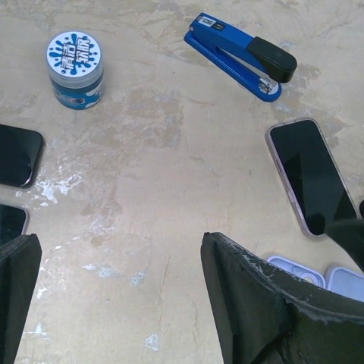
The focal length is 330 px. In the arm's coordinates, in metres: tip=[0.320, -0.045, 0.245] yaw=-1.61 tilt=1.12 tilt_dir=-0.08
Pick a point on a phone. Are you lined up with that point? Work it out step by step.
Phone: at (309, 174)
Spot straight below the gripper: (112, 264)
Gap right in the image ≈ 0.245 m
Gap up in the image ≈ 0.111 m
Image right, in the arm's axes = (cos(yaw), sin(yaw)) = (cos(-1.61), sin(-1.61)) = (-0.039, -0.999)
Image up, in the arm's axes = (-sin(yaw), cos(yaw)) = (0.999, -0.039)
Move = gap right × image right + gap up × image up = 0.245 × (-0.039, -0.999) + 0.111 × (0.999, -0.039) = (0.101, -0.249) m
Goal = tip + move = (0.320, -0.045) + (0.101, -0.249) = (0.421, -0.294) m
Length of the move = √(0.101² + (-0.249)²) = 0.269 m
Lined up (within 0.02 m)? 0.269 ≥ 0.02, so no
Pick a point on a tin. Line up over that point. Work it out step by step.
Tin: at (75, 68)
Spot straight below the gripper: (112, 264)
Gap right in the image ≈ -0.047 m
Gap up in the image ≈ 0.200 m
Image right, in the arm's axes = (cos(yaw), sin(yaw)) = (cos(-1.61), sin(-1.61)) = (-0.039, -0.999)
Image up, in the arm's axes = (-sin(yaw), cos(yaw)) = (0.999, -0.039)
Move = gap right × image right + gap up × image up = -0.047 × (-0.039, -0.999) + 0.200 × (0.999, -0.039) = (0.202, 0.039) m
Goal = tip + move = (0.320, -0.045) + (0.202, 0.039) = (0.522, -0.006) m
Length of the move = √(0.202² + 0.039²) = 0.206 m
Lined up before moving (within 0.02 m)? 0.206 ≥ 0.02, so no
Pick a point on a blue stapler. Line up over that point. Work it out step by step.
Blue stapler: at (241, 57)
Spot straight below the gripper: (112, 264)
Gap right in the image ≈ 0.156 m
Gap up in the image ≈ 0.255 m
Image right, in the arm's axes = (cos(yaw), sin(yaw)) = (cos(-1.61), sin(-1.61)) = (-0.039, -0.999)
Image up, in the arm's axes = (-sin(yaw), cos(yaw)) = (0.999, -0.039)
Move = gap right × image right + gap up × image up = 0.156 × (-0.039, -0.999) + 0.255 × (0.999, -0.039) = (0.249, -0.166) m
Goal = tip + move = (0.320, -0.045) + (0.249, -0.166) = (0.569, -0.211) m
Length of the move = √(0.249² + (-0.166)²) = 0.299 m
Lined up before moving (within 0.02 m)? 0.299 ≥ 0.02, so no
